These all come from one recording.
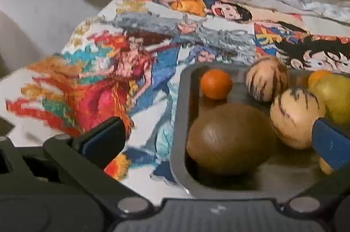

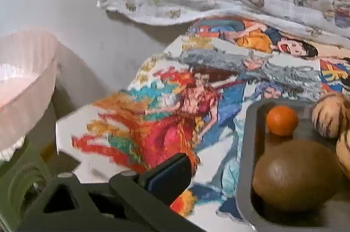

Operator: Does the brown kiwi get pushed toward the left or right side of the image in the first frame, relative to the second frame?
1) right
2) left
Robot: 2
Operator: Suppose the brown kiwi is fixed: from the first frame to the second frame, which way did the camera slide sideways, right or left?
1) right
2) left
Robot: 2
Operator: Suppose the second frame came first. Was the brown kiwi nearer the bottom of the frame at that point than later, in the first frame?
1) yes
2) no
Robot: 1
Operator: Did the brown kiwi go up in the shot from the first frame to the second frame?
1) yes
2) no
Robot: 2
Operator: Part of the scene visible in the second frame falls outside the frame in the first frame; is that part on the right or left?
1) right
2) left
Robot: 2
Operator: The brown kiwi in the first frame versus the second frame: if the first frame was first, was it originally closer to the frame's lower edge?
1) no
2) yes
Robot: 1
